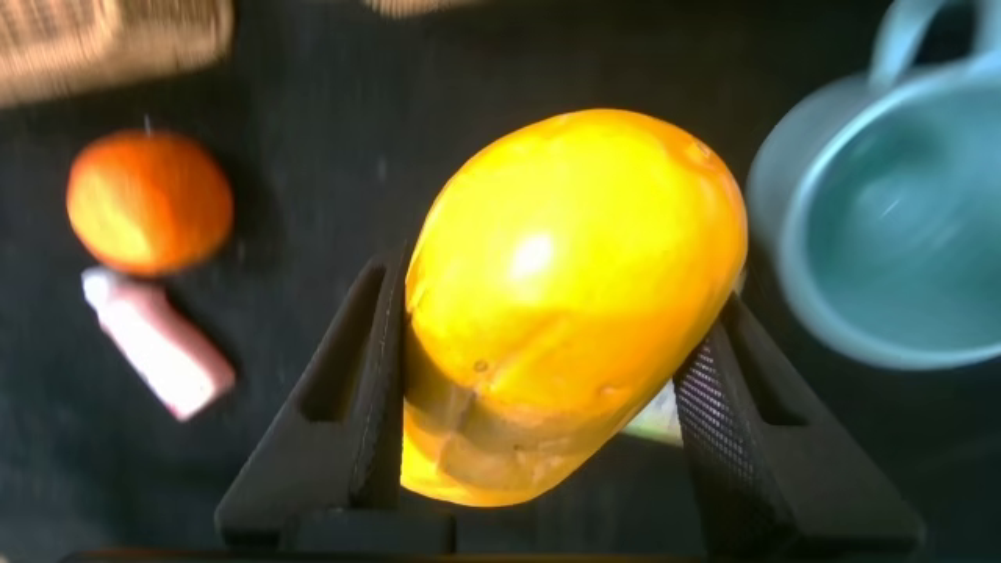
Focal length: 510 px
Does the pink bottle at (172, 354) fall short of being as close to the camera as the mug?
yes
Which way should the mug be pushed to move it toward the middle of the photo, right or left?
left
A person stands across from the camera looking straight at it. To that person, is the mug on the right or left side of the pink bottle at (172, 354)?
left
If the camera moved only as far as the mug is away, would it still fall short of the pink bottle at (172, 354)?
yes
Trimming the image from the top edge downward, which of the pink bottle at (172, 354) or the mug stays visible longer?
the pink bottle
Sliding the pink bottle at (172, 354) straight sideways out of the frame, which way is the longer trip, right or left?
right
